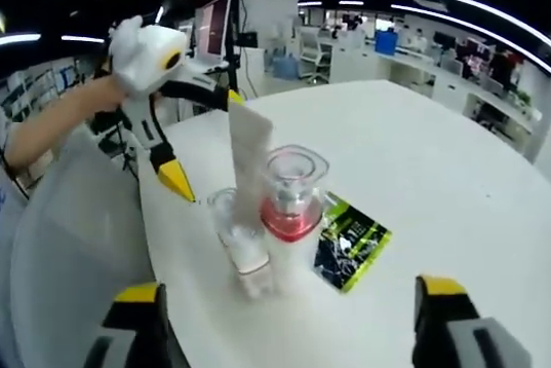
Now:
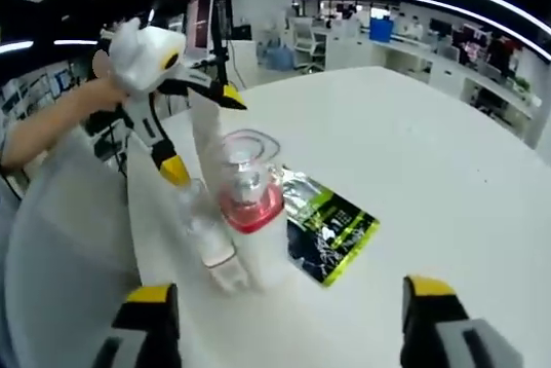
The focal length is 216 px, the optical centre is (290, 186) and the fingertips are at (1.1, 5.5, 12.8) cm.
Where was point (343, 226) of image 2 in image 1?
[358, 236]
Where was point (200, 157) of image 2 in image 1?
[237, 168]
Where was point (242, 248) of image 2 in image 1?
[278, 256]
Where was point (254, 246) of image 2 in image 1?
[292, 254]
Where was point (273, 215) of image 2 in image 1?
[313, 226]
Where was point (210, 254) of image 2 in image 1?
[246, 261]
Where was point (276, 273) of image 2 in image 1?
[299, 280]
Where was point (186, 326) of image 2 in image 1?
[203, 328]
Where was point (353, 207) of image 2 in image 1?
[367, 218]
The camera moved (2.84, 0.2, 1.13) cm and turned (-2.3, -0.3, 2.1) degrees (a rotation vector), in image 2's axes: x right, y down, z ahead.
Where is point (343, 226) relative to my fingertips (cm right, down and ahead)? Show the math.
Same point in image 1: (358, 236)
Lens distortion: too large to triangulate
Estimated depth ≈ 27.0 cm
Right of the camera ≈ 6.8 cm
Down from the camera ≈ 5.1 cm
Offset = (right, down, depth) - fingertips = (6.8, 5.1, 27.0) - (1.1, 5.5, 12.8) = (5.7, -0.4, 14.2) cm
Between the fingers? no
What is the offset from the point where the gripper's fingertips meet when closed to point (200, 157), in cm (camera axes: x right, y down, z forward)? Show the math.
Same point in image 1: (237, 168)
Lens distortion: too large to triangulate
Estimated depth ≈ 15.9 cm
Right of the camera ≈ -7.0 cm
Down from the camera ≈ -2.3 cm
Offset = (right, down, depth) - fingertips = (-7.0, -2.3, 15.9) - (1.1, 5.5, 12.8) = (-8.1, -7.8, 3.1) cm
Between the fingers? no
